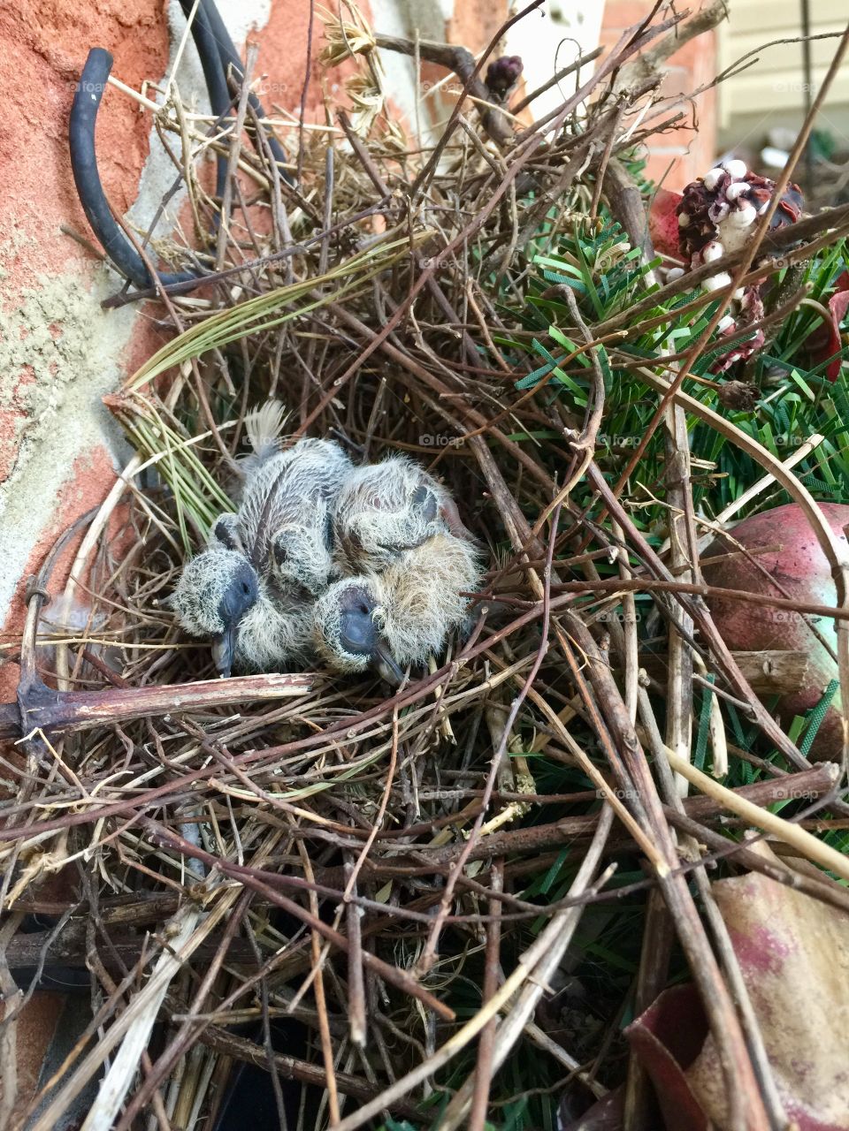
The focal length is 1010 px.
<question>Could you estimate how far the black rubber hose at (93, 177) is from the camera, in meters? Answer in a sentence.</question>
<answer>Looking through the camera, the black rubber hose at (93, 177) is about 0.309 m away.</answer>
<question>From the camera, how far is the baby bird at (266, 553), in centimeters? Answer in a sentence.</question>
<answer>The camera sees the baby bird at (266, 553) at a depth of 33.7 cm.</answer>
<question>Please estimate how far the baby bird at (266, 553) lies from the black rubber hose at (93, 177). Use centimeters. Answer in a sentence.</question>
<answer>The baby bird at (266, 553) and the black rubber hose at (93, 177) are 12.8 cm apart.</answer>
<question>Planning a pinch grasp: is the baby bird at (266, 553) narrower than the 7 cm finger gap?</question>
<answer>yes</answer>
